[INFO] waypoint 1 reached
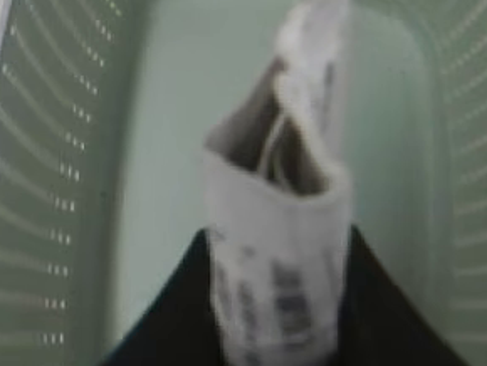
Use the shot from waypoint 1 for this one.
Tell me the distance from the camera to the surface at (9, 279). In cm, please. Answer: 23.3 cm
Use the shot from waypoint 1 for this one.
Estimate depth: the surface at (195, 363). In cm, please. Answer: 8.5 cm
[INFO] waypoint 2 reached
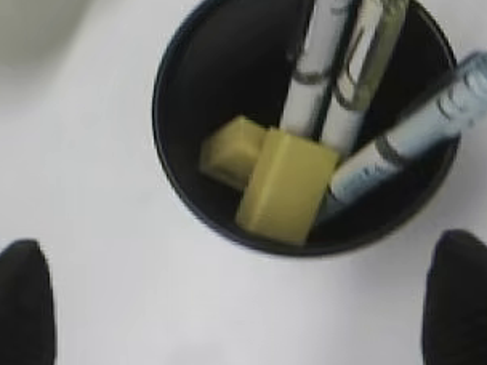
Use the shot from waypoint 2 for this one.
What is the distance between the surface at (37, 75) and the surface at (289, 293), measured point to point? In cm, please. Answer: 13.8 cm
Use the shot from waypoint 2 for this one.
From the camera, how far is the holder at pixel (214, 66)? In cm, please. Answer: 24.4 cm
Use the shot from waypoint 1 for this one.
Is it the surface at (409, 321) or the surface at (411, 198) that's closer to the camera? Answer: the surface at (409, 321)
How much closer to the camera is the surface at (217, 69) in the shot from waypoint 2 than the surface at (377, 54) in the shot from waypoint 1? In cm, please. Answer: 6.7 cm
